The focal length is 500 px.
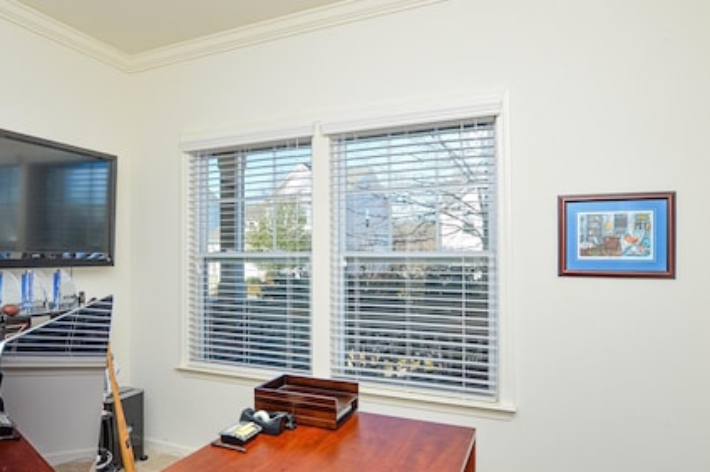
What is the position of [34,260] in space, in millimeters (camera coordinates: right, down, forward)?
(-1897, 143, 2735)

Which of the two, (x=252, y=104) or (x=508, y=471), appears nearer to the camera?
(x=508, y=471)

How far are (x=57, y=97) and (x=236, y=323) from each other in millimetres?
1917

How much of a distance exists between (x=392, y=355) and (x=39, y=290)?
2208mm

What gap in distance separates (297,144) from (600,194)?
1727 mm

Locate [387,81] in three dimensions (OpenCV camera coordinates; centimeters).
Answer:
(18, -90, 296)

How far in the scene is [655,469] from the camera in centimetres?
242

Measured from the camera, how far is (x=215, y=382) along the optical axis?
3292mm

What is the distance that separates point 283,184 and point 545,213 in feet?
5.11

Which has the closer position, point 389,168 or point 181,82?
point 389,168

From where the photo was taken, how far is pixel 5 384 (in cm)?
64

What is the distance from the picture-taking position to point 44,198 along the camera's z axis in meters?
2.81

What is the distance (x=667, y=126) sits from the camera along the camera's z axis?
2.48 meters

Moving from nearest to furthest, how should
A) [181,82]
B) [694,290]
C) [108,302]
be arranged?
[108,302], [694,290], [181,82]

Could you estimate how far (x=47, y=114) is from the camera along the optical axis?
3.02 m

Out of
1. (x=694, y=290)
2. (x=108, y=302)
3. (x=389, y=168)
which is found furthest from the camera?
(x=389, y=168)

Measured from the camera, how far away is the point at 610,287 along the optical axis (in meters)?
2.52

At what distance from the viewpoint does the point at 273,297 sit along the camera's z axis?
3237 mm

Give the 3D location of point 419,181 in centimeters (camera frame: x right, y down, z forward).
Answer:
(35, -31, 289)

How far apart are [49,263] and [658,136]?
3339 millimetres

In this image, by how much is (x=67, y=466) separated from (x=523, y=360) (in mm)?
2278

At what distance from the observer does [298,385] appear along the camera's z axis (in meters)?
2.10

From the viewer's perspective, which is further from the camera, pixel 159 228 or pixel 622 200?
pixel 159 228
